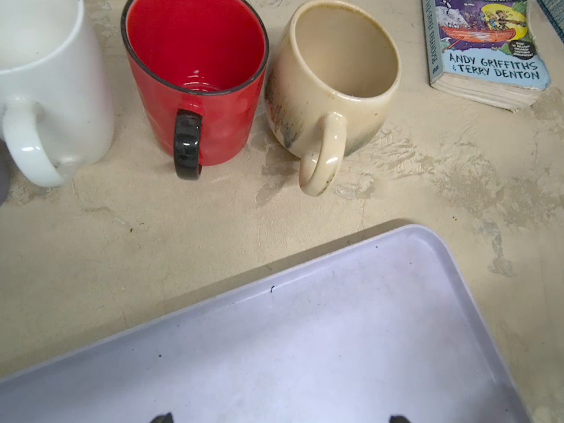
If a robot asked for the item further left, in the camera's view, chose wrongly, which did it take, the red mug or the book? Answer in JSON.
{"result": "the book"}

To switch this shot from landscape to portrait, suppose you rotate it a quarter turn to the right, clockwise. Would the book then sit below or above the red mug? Answer in JSON.
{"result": "below"}

Does the book fail to be nearer the lens than the red mug? Answer in JSON.
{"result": "yes"}

